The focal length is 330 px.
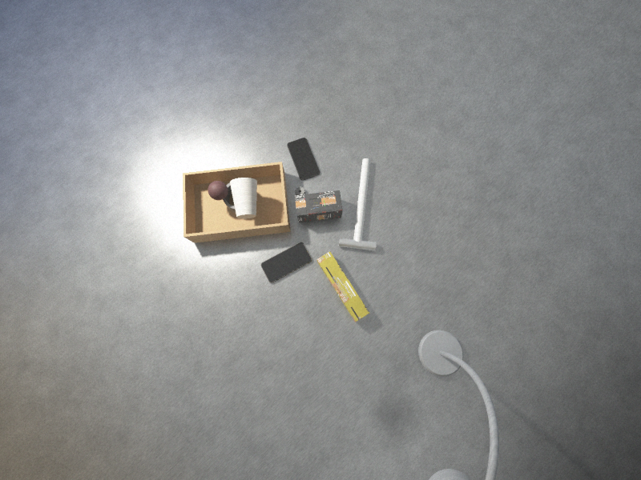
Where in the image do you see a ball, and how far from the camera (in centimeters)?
(218, 190), 93.3 centimeters

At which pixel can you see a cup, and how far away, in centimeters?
[244, 197], 91.4 centimeters

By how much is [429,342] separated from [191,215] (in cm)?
78.6

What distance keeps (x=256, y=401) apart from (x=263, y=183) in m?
0.642

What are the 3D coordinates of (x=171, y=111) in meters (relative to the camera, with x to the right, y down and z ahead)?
(-0.508, -0.440, 1.115)

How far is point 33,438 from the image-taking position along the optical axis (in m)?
0.878

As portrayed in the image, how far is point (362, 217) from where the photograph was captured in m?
0.992

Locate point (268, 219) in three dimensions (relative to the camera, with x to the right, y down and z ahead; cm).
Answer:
(-16.3, -6.4, 101.6)

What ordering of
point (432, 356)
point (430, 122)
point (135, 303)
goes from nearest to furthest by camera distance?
point (432, 356) → point (135, 303) → point (430, 122)

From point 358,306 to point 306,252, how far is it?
22.1cm

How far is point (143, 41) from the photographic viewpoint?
1.187m

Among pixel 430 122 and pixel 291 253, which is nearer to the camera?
pixel 291 253

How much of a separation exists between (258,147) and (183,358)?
686 millimetres

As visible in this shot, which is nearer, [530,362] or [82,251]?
[530,362]

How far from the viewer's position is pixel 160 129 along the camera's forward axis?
110.0 cm

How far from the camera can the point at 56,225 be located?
102.2cm

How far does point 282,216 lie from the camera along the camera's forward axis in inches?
40.06

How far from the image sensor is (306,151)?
1064mm

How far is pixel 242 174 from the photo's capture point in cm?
101.4

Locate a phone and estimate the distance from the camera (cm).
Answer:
(286,262), 97.7 cm
